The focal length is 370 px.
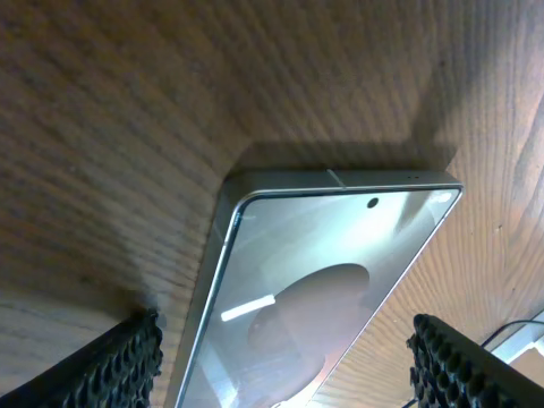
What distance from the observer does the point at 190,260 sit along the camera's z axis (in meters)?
0.093

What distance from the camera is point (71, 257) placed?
0.076 metres

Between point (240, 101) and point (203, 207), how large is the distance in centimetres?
2.6

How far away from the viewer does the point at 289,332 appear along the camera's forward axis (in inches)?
5.08

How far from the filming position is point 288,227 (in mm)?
88

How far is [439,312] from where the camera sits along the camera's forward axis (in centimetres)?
24.8

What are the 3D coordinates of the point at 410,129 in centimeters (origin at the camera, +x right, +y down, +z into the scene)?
(3.8, -2.0, 10.0)

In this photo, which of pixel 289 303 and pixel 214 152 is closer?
pixel 214 152

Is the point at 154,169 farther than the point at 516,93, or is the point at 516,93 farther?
the point at 516,93

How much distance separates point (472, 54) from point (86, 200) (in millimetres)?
96

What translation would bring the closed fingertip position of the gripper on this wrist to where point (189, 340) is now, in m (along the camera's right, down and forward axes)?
(-0.027, 0.006, 0.012)

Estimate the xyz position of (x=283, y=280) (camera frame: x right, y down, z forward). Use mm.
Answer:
(3, 22, 104)

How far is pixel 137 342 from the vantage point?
0.302ft

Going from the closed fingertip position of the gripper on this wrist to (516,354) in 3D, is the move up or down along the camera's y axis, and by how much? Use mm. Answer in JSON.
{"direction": "down", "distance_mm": 208}

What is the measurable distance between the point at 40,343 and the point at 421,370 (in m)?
0.093

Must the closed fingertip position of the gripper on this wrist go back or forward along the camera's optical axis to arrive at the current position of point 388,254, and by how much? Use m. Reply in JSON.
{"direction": "forward", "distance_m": 0.027}

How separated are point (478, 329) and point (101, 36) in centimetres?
44.4

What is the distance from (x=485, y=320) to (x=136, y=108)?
0.413m

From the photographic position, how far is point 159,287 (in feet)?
0.309

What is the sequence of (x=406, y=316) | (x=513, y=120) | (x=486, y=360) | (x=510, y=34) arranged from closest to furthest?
(x=486, y=360) < (x=510, y=34) < (x=513, y=120) < (x=406, y=316)

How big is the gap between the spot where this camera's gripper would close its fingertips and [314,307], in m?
0.032

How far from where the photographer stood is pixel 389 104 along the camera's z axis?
8.9 cm

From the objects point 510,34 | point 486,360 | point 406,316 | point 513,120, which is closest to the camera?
point 486,360

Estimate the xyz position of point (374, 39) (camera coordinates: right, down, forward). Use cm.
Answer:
(2.1, -3.4, 7.4)

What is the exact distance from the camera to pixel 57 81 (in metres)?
0.054

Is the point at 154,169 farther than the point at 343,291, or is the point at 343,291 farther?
the point at 343,291
